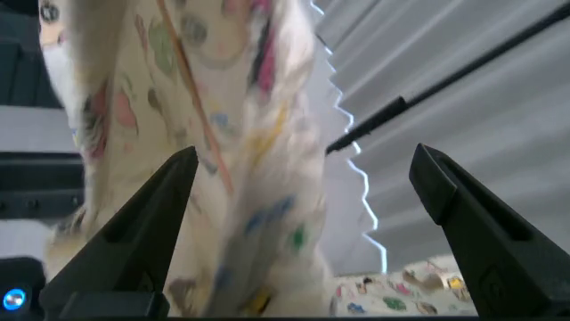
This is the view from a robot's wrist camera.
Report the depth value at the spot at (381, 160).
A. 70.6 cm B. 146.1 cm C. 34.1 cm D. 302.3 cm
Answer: B
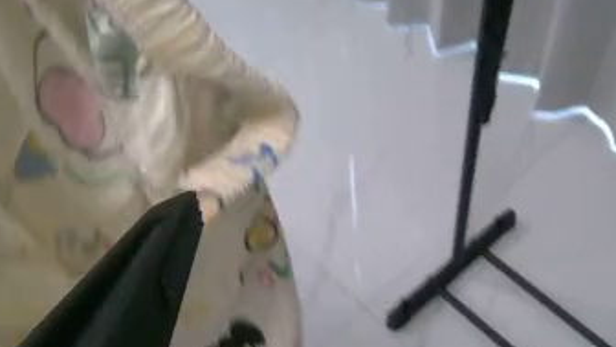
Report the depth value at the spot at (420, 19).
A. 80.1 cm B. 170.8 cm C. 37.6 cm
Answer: B
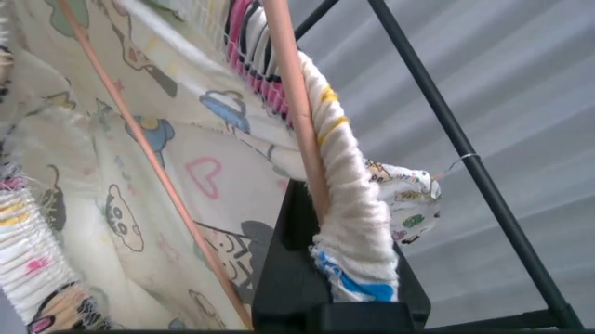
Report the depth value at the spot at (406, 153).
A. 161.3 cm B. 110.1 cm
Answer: B
